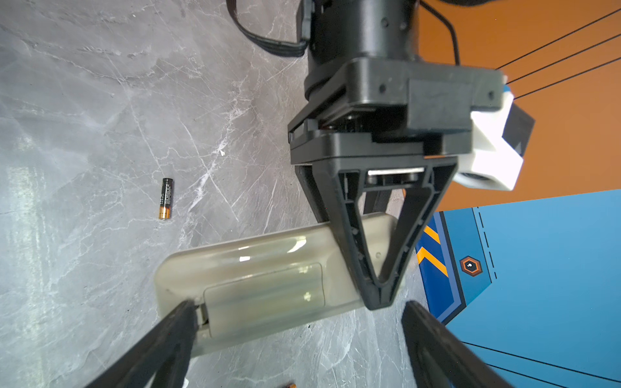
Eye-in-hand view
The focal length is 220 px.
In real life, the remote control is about 8.7cm long.
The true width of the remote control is 4.6cm.
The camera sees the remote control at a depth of 10.3cm.
